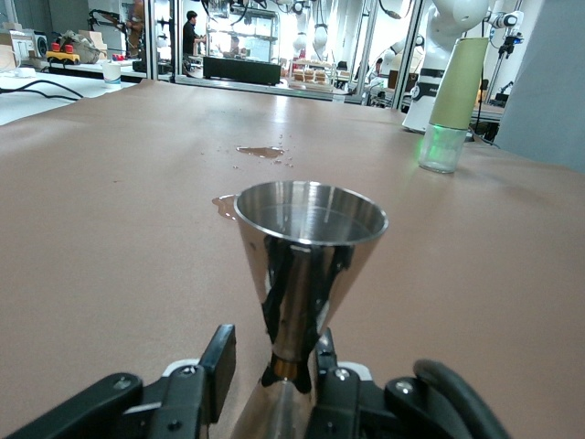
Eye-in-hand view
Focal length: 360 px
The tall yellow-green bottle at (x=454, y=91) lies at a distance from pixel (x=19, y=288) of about 67 centimetres.
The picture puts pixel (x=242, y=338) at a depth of 22 centimetres.
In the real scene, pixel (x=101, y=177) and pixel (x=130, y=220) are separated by 14 centimetres, point to point.
